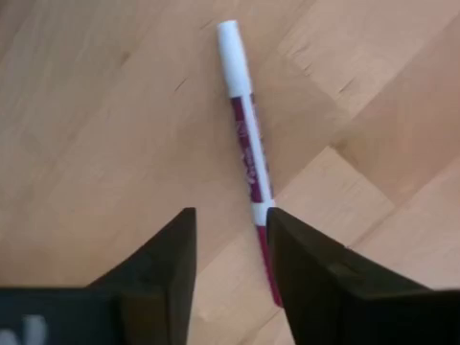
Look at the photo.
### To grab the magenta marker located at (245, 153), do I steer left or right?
Right.

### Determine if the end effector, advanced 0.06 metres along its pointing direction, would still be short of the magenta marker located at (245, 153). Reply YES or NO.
NO.

